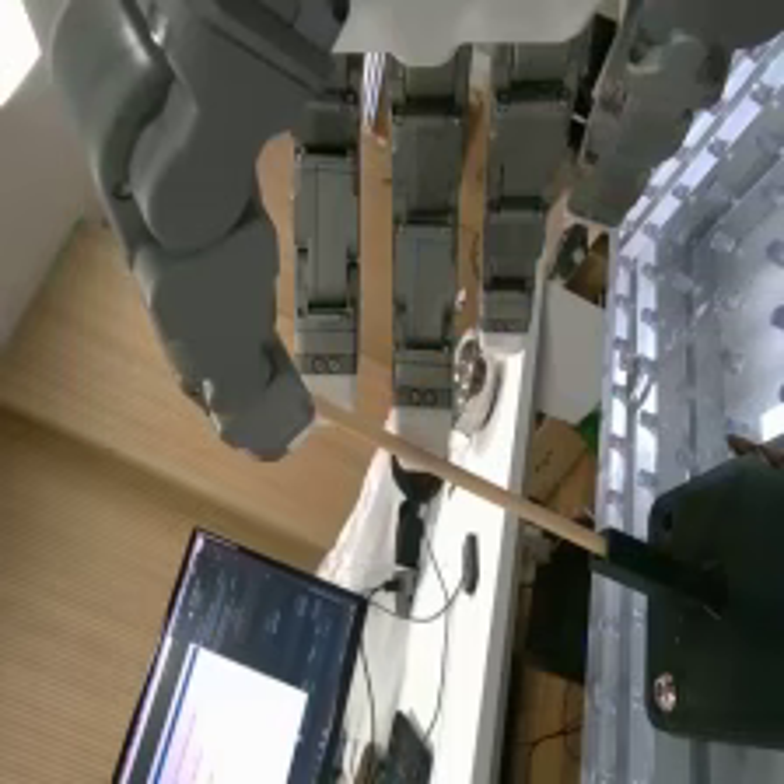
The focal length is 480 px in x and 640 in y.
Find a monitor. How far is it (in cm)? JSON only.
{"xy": [250, 670], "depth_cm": 79.1}
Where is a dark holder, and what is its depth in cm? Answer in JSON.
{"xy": [708, 568], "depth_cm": 17.1}
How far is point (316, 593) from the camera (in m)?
0.826
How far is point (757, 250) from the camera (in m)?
0.204
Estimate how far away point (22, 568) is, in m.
2.280
